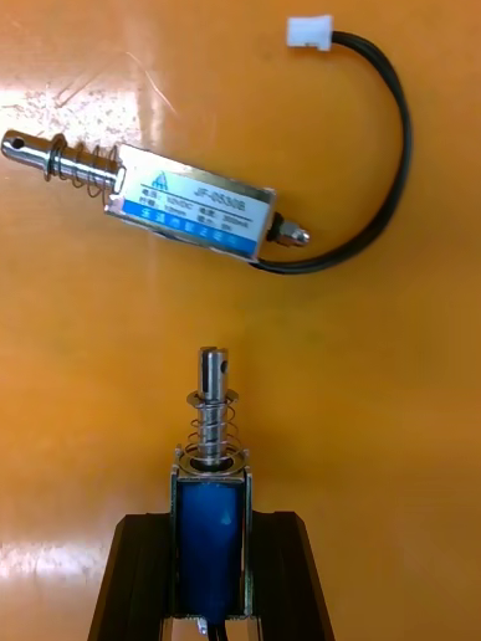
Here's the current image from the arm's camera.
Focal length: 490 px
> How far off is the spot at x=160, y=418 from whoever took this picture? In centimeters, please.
About 11.5 cm from the camera.
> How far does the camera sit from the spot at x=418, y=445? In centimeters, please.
I'd say 12.0 cm.
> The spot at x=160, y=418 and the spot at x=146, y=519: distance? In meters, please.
I'd say 0.023 m.
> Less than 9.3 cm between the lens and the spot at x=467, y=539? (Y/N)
N
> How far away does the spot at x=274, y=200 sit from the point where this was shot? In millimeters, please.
About 90 mm.
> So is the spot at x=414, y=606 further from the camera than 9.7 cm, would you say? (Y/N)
Y
